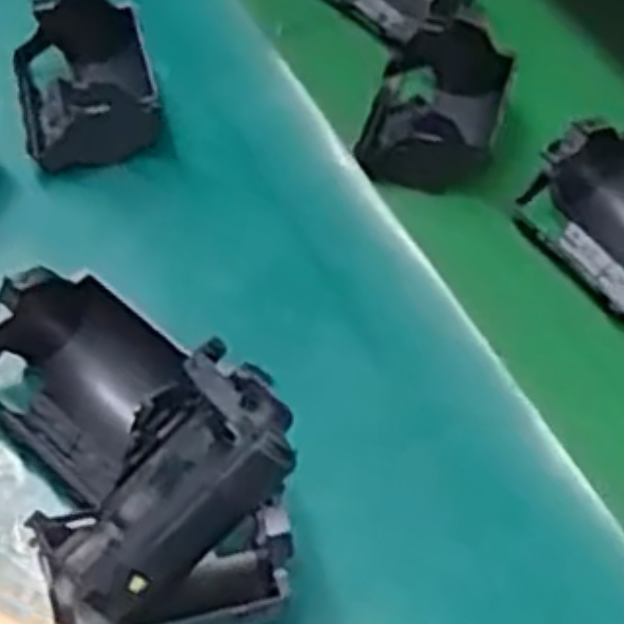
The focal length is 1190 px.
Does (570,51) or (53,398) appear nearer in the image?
(53,398)

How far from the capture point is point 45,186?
474mm

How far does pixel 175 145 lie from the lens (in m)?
0.476

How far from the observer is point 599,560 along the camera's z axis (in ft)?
1.187

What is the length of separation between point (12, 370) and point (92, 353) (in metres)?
0.034

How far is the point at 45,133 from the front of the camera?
483mm

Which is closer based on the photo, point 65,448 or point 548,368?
point 65,448

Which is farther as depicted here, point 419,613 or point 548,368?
point 548,368

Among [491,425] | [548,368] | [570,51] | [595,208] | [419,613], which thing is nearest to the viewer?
[419,613]

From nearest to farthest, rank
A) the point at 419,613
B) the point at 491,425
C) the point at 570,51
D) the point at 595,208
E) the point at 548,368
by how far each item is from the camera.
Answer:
1. the point at 419,613
2. the point at 491,425
3. the point at 548,368
4. the point at 595,208
5. the point at 570,51

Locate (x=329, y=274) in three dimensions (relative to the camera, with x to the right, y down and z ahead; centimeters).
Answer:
(0.6, -1.3, 43.1)

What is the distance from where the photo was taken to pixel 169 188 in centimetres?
46.8

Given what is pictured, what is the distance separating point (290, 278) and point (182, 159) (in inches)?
2.95

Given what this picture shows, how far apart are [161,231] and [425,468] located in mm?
146

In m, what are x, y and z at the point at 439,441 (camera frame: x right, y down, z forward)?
(0.042, 0.042, 0.391)

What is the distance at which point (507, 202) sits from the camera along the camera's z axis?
0.475 meters

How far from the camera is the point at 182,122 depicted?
1.592ft

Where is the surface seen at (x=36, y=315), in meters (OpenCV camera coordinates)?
(-0.091, 0.001, 0.388)

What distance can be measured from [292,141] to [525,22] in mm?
162

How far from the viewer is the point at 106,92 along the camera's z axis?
0.447 meters

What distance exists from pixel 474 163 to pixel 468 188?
0.010 meters

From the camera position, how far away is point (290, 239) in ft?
1.451
